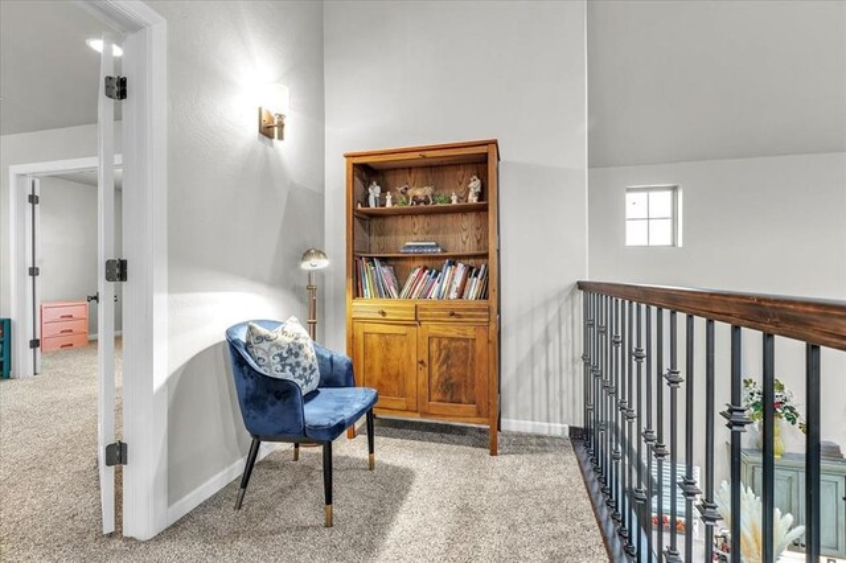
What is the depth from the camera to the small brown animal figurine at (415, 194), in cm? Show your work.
Edges: (396, 193), (434, 194)
True size across the view ≈ 26.3 cm
Size in pixels = √((434 − 396)² + (194 − 193)²) = 38 px
Focal length ≈ 410 px
Depth = focal length × true size / size in pixels = 410 × 26.3 / 38 = 283.8 cm
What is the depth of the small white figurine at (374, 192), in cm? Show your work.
Edges: (374, 180), (374, 208)
True size across the view ≈ 19.5 cm
Size in pixels = 208 − 180 = 28 px
Depth = focal length × true size / size in pixels = 410 × 19.5 / 28 = 285.5 cm
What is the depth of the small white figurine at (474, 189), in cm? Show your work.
Edges: (474, 175), (473, 203)
True size across the view ≈ 18.9 cm
Size in pixels = √((474 − 473)² + (203 − 175)²) = 28 px
Depth = focal length × true size / size in pixels = 410 × 18.9 / 28 = 276.7 cm
